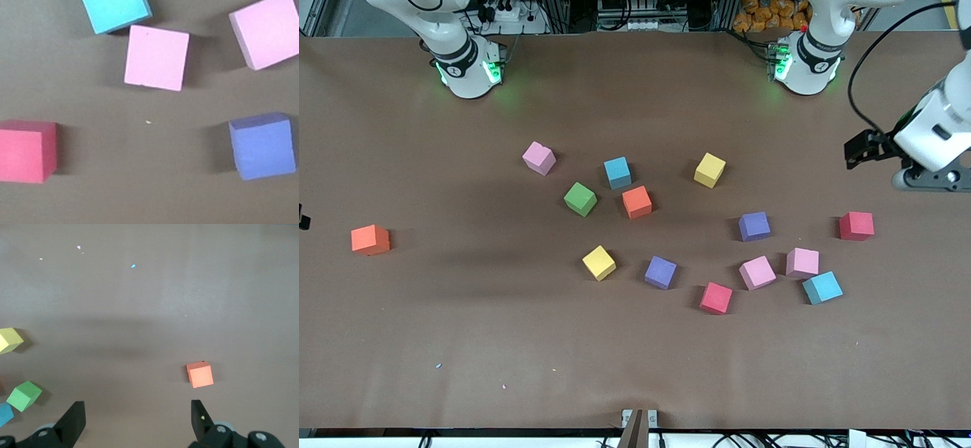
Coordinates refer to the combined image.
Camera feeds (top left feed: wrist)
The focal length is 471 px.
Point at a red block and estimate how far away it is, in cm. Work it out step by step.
Location: (23, 153)
Opposite edges: (23, 121), (23, 182)
Apparent size = 182 − 121 = 61 px
Real size ≈ 6.8 cm
Distance from the camera = focal length × real size ÷ apparent size = 471 × 6.8 ÷ 61 = 52.5 cm
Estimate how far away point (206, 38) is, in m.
0.54
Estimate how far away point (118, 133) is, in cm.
56.6
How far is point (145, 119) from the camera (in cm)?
56.1
